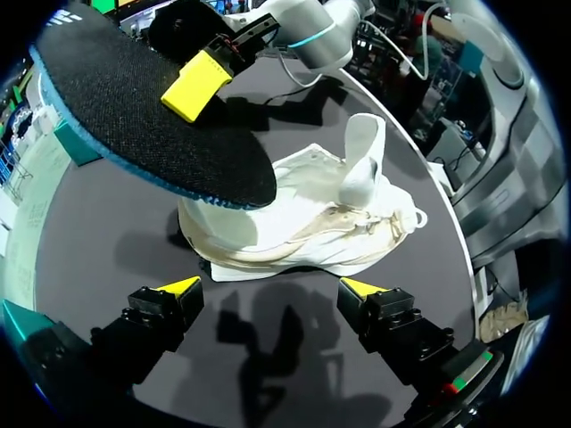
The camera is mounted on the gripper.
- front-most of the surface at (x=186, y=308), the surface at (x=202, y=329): the surface at (x=186, y=308)
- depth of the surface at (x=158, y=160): 2.2 inches
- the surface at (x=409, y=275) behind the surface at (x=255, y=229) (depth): 2.6 inches
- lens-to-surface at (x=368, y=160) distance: 3.8 inches
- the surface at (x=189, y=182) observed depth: 2.5 inches
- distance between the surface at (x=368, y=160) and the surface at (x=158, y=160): 4.1 inches
